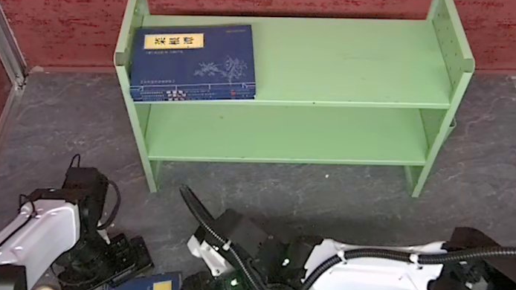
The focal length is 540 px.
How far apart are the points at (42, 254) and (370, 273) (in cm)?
34.6
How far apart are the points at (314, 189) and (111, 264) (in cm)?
42.1
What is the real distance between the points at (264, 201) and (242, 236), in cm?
33.8
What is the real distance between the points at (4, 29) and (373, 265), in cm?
95.2
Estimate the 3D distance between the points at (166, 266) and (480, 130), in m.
0.703
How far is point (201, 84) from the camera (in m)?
0.794
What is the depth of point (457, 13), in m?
0.821
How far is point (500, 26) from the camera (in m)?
1.172
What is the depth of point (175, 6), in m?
1.125
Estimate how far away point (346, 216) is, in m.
1.005
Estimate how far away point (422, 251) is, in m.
0.536
